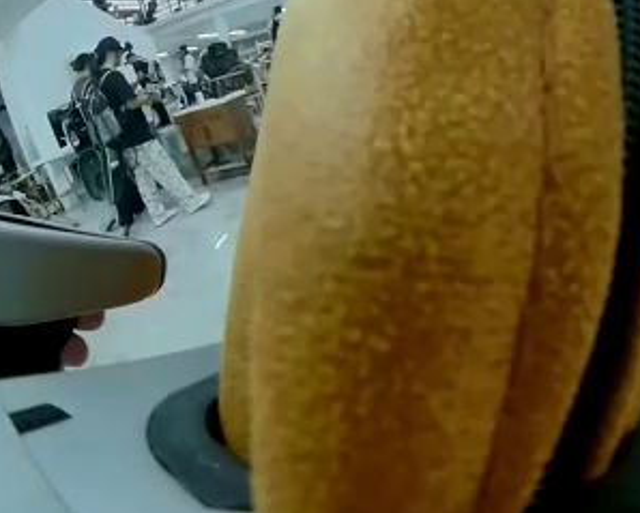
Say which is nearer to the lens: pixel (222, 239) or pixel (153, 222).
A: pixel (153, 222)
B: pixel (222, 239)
B
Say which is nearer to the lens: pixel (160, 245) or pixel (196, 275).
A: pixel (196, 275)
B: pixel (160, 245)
A
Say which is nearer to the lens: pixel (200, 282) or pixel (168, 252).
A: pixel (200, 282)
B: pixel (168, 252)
A
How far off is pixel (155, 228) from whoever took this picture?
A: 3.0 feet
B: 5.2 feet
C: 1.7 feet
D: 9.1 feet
D
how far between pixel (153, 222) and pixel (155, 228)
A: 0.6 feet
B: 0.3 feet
A
